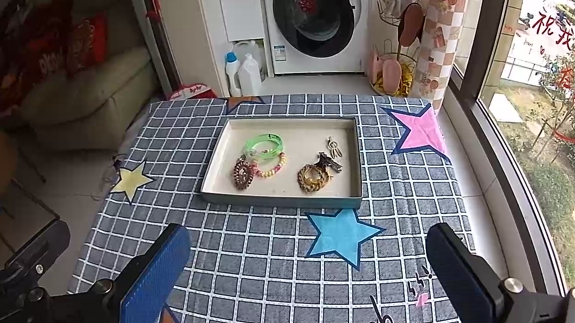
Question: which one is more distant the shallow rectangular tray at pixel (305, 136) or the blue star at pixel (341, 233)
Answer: Ranking the shallow rectangular tray at pixel (305, 136) and the blue star at pixel (341, 233) by depth, the farther comes out as the shallow rectangular tray.

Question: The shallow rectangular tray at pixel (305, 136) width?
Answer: The physical width of the shallow rectangular tray at pixel (305, 136) comes out to 30.3 cm.

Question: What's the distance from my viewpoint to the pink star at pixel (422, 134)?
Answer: The pink star at pixel (422, 134) appears at a camera distance of 59.9 cm.

